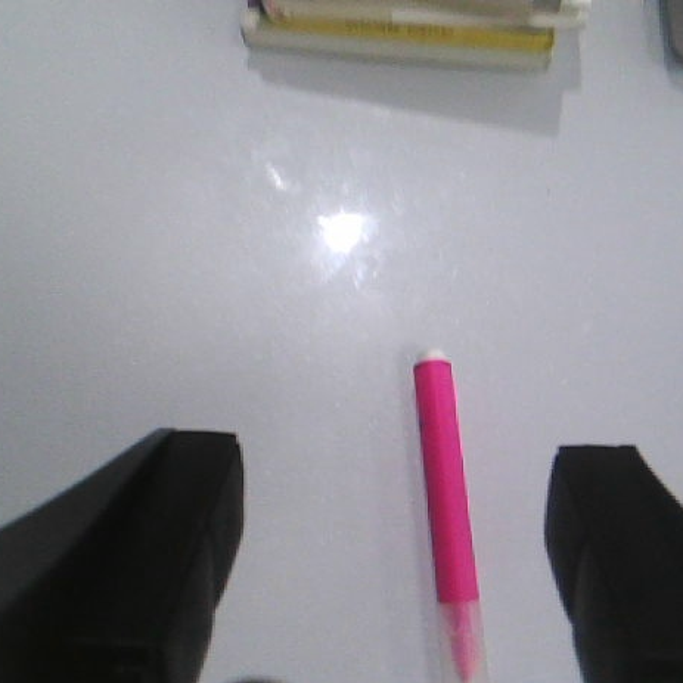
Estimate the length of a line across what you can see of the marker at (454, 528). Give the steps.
True size ≈ 1.5 cm
Endpoints: (431, 531), (469, 527)
Size in pixels = sqrt((469 - 431)^2 + (531 - 527)^2) = 38 px
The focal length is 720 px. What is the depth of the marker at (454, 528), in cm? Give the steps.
Distance from the camera = focal length * true size / size in pixels = 720 * 1.5 / 38 = 28.4 cm
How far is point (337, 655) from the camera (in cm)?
26.8
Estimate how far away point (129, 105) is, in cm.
34.9
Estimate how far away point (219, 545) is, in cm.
9.9
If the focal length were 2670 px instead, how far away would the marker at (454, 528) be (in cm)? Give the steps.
Distance from the camera = focal length * true size / size in pixels = 2670 * 1.5 / 38 = 105.4 cm
